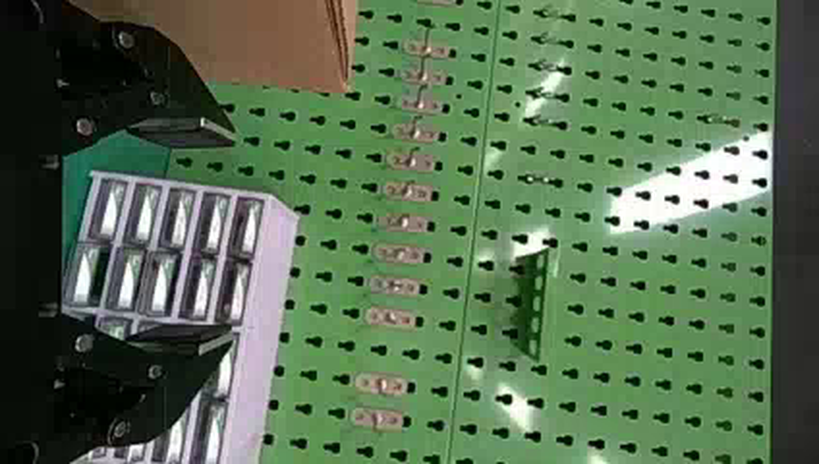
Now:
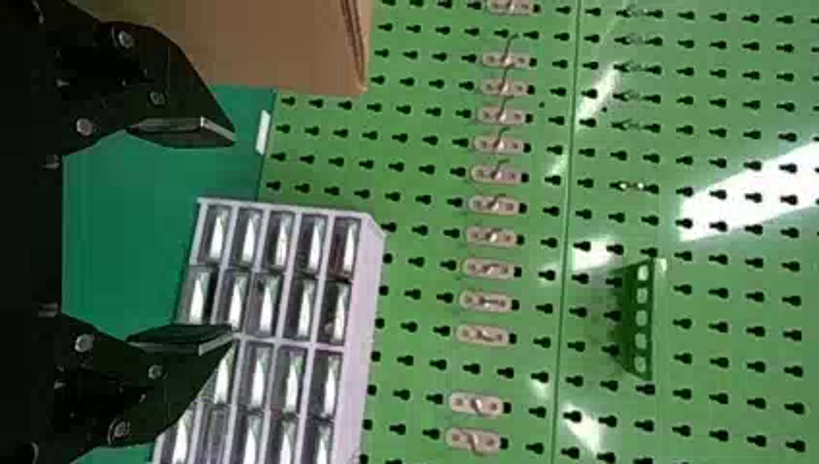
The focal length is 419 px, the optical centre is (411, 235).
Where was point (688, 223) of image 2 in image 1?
[586, 216]
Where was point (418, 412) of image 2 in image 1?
[324, 392]
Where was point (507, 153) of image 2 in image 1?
[422, 142]
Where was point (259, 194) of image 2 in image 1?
[167, 170]
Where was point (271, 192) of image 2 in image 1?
[181, 169]
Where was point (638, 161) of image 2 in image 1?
[545, 156]
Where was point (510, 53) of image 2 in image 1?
[430, 42]
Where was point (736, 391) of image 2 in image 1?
[617, 371]
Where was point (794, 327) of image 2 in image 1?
[668, 314]
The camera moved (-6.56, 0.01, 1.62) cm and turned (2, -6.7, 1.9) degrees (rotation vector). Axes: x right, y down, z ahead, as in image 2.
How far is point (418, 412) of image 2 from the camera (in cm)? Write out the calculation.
In image 1: (324, 392)
Lens distortion: small
With the camera's turn undone = (324, 392) rotated by (-2, 6.7, -1.9) degrees = (379, 408)
Parallax in x = 379 - 418 = -39 px
Pixels from centre = 379 - 411 = -32 px
Depth = (focal length · move right - pixels from centre · move ahead) / parallax = (419 · (-6.56) - (-32) · 1.62) / (-39) = (-2748.64 - (-51.84)) / (-39) = -2696.8 / (-39) = 69.1 cm
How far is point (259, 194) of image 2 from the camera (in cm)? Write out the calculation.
In image 1: (167, 170)
Lens distortion: small
With the camera's turn undone = (167, 170) rotated by (-2, 6.7, -1.9) degrees = (228, 195)
Parallax in x = 228 - 259 = -31 px
Pixels from centre = 228 - 411 = -183 px
Depth = (focal length · move right - pixels from centre · move ahead) / parallax = (419 · (-6.56) - (-183) · 1.62) / (-31) = (-2748.64 - (-296.46)) / (-31) = -2452.18 / (-31) = 79.1 cm
